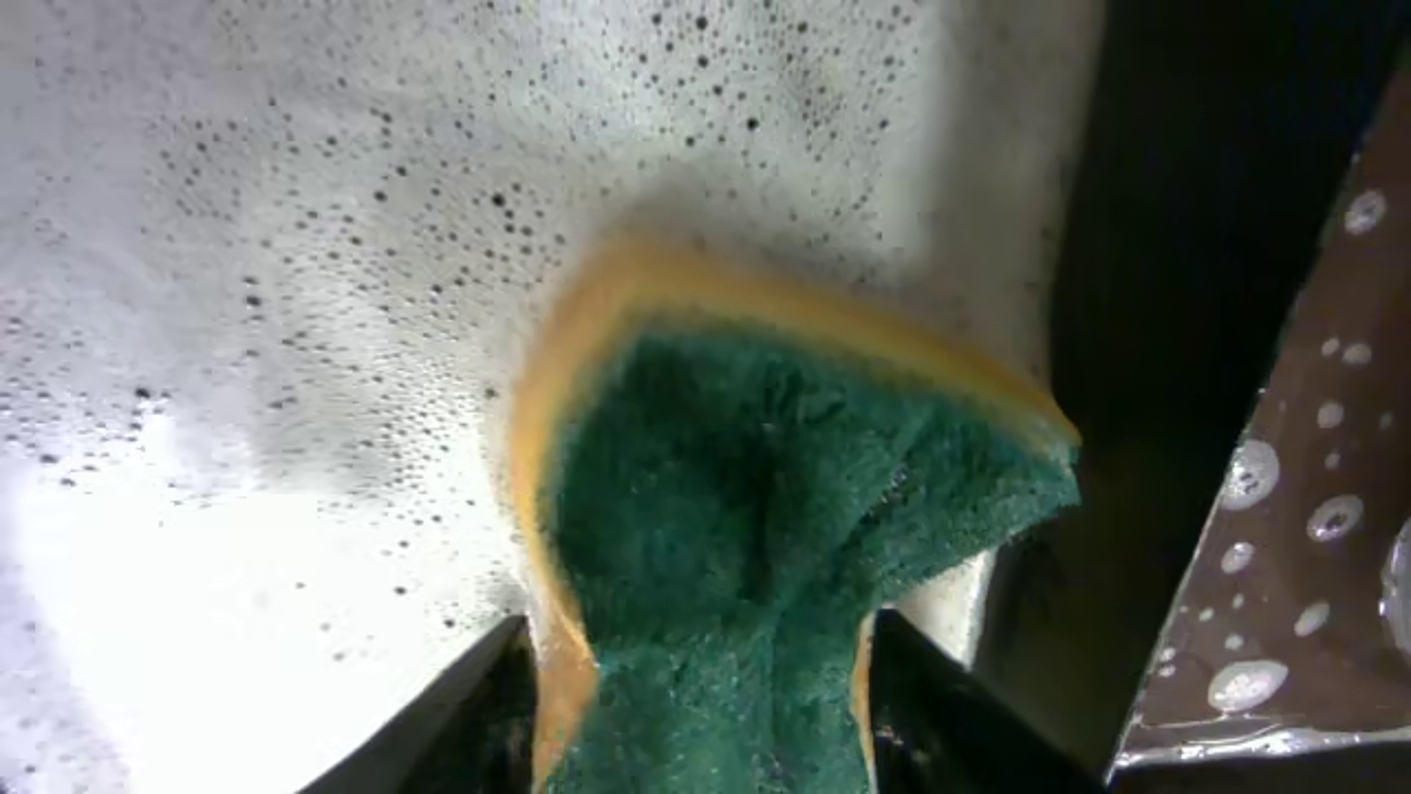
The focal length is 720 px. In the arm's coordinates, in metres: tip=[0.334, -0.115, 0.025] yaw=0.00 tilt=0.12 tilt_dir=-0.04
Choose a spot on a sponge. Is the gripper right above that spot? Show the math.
Sponge: at (772, 508)
Where the gripper would land: (701, 651)
Offset right in the picture ≈ 0.009 m
Offset up in the picture ≈ 0.021 m
Picture right, in the arm's axes = (cos(yaw), sin(yaw)) = (cos(0.00), sin(0.00)) = (1.000, 0.000)
Picture up, in the arm's axes = (-sin(yaw), cos(yaw)) = (0.000, 1.000)
Move = offset right * picture right + offset up * picture up = 0.009 * (1.000, 0.000) + 0.021 * (0.000, 1.000) = (0.009, 0.021) m
New position = tip + move = (0.334, -0.115) + (0.009, 0.021) = (0.343, -0.094) m
Length of the move = sqrt(0.009^2 + 0.021^2) = 0.023 m
Lined up (within 0.02 m)? 0.023 >= 0.02, so no
